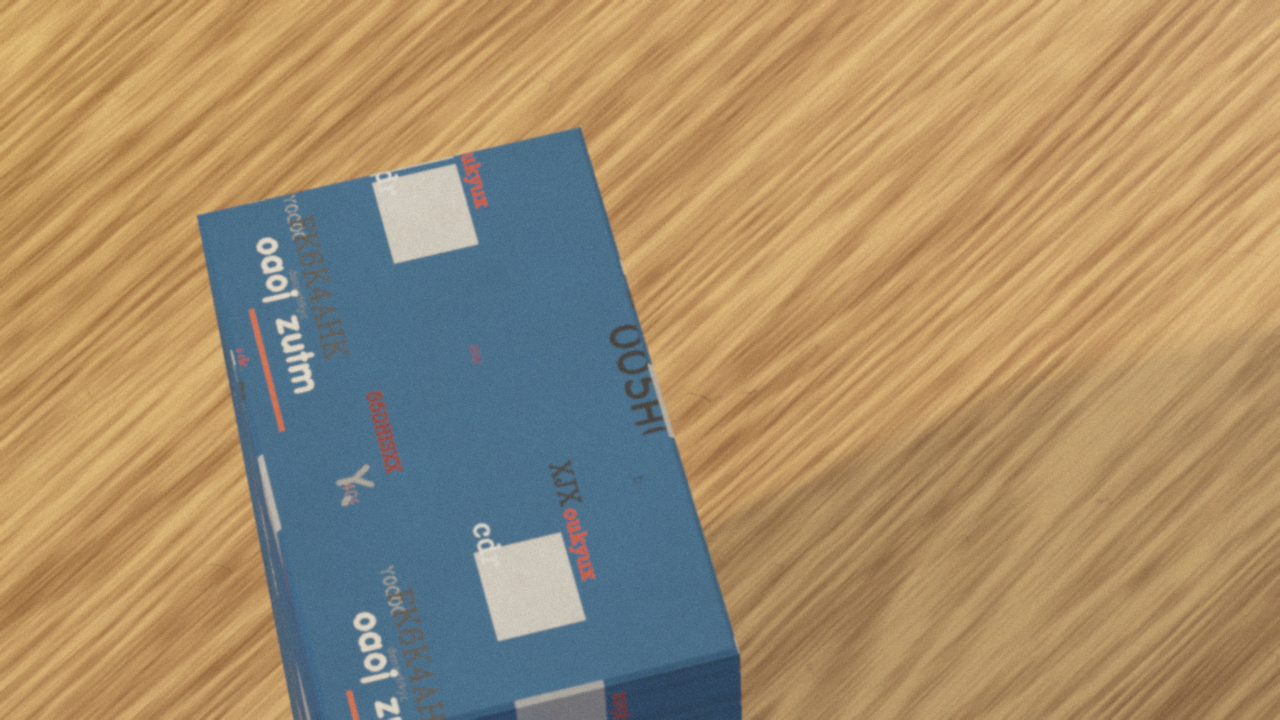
Prompt: i need the depth for the surface at column 875, row 227
Answer in a sentence.
Response: Its depth is about 974 mm.

Prompt: Find the depth of the surface at column 312, row 694. Tell me briefly.
Response: Maybe 763 mm.

Prompt: What's the z-distance of the surface at column 308, row 713 from the camera? Tell me briefly.
Response: Depth: 811 mm.

